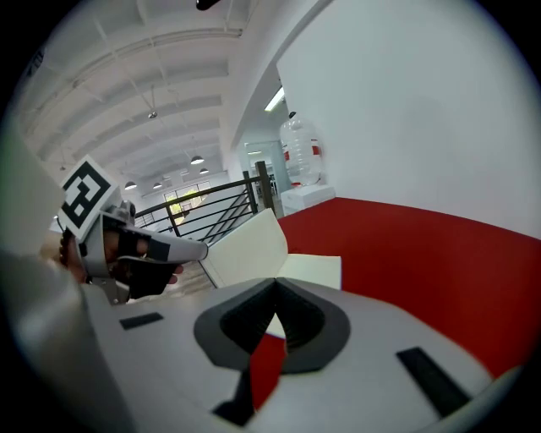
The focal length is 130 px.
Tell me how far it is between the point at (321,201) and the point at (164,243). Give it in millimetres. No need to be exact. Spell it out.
Eight hundred fifteen millimetres
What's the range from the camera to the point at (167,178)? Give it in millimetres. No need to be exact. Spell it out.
Four thousand six hundred sixty-eight millimetres
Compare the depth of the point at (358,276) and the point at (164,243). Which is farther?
The point at (358,276)
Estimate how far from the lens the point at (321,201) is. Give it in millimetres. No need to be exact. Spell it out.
Seven hundred ninety-one millimetres
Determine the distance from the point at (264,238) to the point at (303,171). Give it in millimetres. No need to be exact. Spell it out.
Six hundred sixty-seven millimetres
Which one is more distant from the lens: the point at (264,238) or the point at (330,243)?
The point at (330,243)
